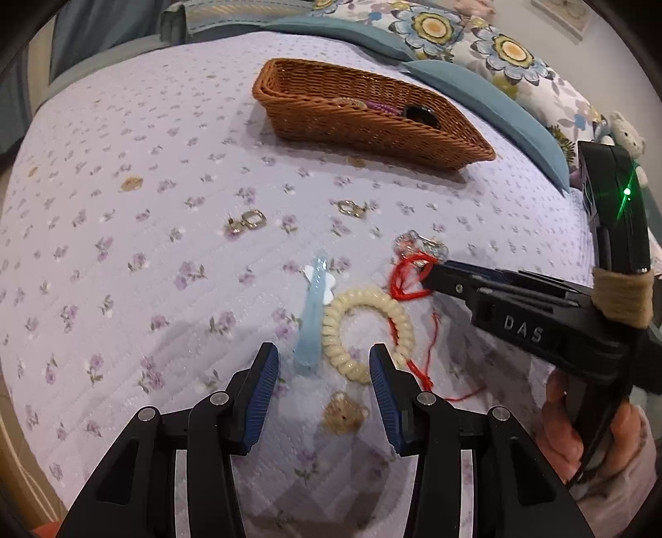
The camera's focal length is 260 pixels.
Please report the distance between the lens and point [515, 389]. Give it in millimetres. Digits only. 141
For this image, determine the depth of point [345, 294]. Give it in millimetres. Digits only. 155
Find the real distance, not the image one, between point [250, 262] and point [258, 263]. Give it in millimetres. Digits only. 5
Distance, point [230, 233] to point [540, 279] in millimetres? Digits only. 218
Camera distance of point [332, 380] in millimetres? Digits only. 126
Compute the depth of point [230, 233] in camera coordinates. Give it in millimetres. Digits only. 157
